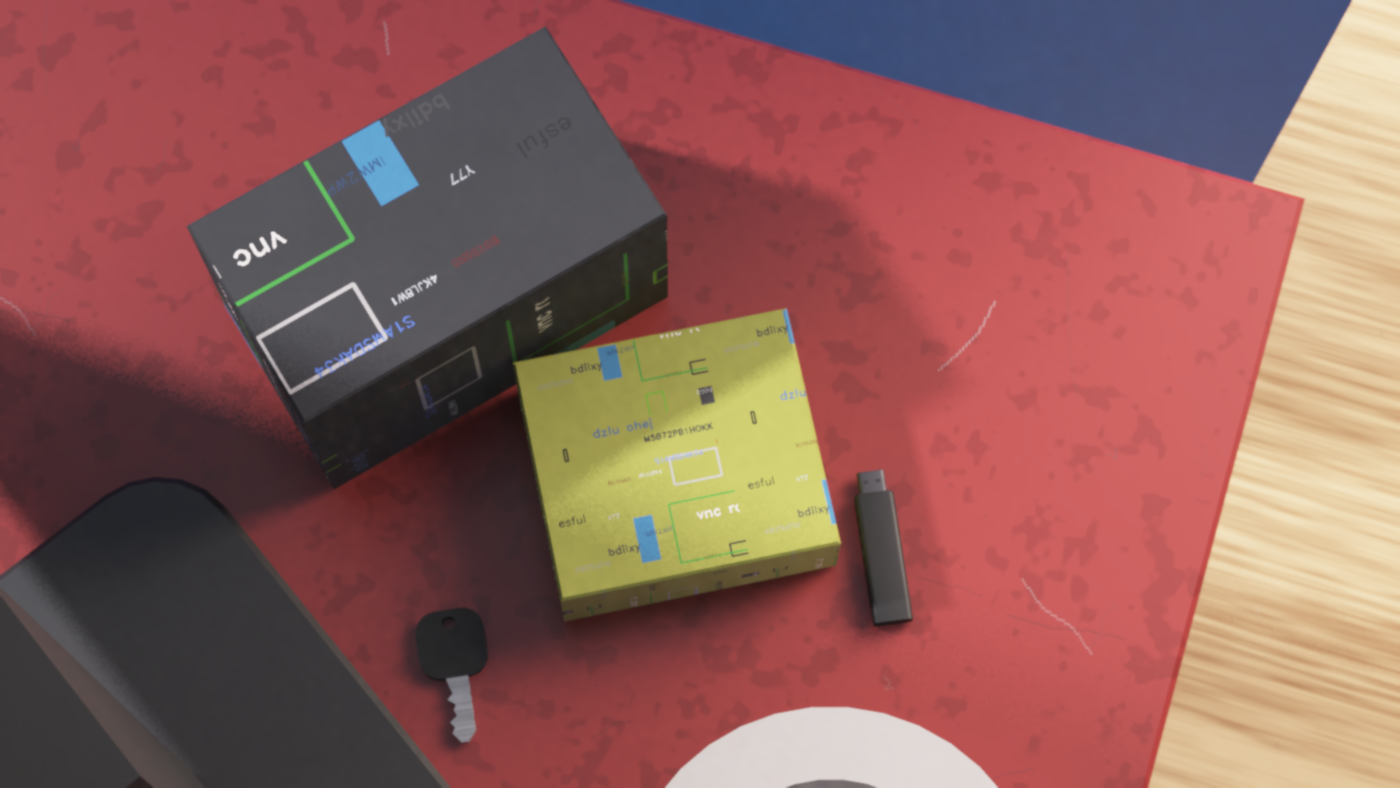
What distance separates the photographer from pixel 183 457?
0.88 metres

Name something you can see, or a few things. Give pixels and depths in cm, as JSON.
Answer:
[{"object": "box", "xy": [676, 464], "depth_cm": 84.5}, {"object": "plug", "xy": [882, 550], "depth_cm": 86.2}]

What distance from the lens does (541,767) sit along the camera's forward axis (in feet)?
2.79

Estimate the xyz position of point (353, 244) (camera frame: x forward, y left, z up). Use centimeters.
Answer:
(81.5, 9.6, 4.2)

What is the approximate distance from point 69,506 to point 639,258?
0.616 feet

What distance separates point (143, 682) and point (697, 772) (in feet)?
0.55

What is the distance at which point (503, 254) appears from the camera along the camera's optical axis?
0.81 meters

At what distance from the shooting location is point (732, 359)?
2.801 feet

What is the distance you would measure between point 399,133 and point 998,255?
192 mm

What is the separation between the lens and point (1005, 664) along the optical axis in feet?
2.82

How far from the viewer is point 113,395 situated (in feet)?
2.89

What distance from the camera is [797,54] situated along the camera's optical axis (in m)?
0.91

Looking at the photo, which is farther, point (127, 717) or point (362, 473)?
point (362, 473)

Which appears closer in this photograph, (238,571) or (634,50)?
(238,571)

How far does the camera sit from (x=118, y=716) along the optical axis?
26.23 inches

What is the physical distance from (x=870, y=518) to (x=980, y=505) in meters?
0.03

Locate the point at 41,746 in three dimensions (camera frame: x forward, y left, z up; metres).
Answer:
(0.569, 0.128, -0.069)

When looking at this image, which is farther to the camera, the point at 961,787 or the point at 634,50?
the point at 634,50
